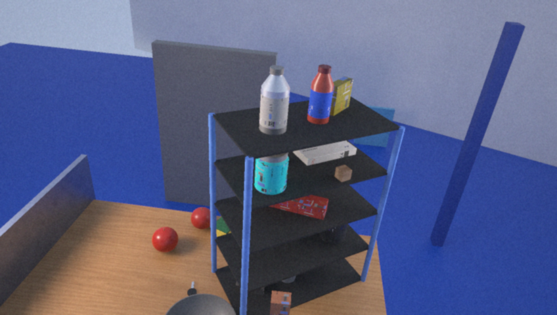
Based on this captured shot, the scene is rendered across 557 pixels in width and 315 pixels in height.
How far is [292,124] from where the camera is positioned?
0.959 m

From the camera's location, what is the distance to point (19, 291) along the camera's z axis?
1135mm

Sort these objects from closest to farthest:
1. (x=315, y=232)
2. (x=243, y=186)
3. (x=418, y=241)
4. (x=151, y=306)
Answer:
(x=243, y=186)
(x=315, y=232)
(x=151, y=306)
(x=418, y=241)

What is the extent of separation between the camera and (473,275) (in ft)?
8.057

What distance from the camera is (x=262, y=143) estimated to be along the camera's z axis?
868 mm

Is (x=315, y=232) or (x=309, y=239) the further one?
(x=309, y=239)

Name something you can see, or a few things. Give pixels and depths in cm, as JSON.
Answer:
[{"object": "box", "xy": [341, 94], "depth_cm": 100.9}, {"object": "cube", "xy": [343, 173], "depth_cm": 98.7}, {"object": "bottle", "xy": [274, 102], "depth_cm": 86.5}, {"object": "jar", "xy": [271, 174], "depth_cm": 89.5}]

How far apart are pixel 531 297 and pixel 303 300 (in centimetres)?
186.9

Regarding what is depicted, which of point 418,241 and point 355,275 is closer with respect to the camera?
point 355,275

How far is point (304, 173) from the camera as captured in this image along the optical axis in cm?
102.2

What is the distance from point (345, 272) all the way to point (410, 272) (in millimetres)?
1352

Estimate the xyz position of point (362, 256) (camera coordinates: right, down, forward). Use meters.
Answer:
(0.285, 0.333, 1.352)

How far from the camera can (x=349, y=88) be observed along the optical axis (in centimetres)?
103.8

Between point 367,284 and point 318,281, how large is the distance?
15.3cm

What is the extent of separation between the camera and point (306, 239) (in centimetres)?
120.2

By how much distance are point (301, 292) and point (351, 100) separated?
0.584 metres

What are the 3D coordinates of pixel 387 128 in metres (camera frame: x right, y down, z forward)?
(0.265, -0.071, 0.978)

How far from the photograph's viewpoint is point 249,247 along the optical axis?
36.66 inches
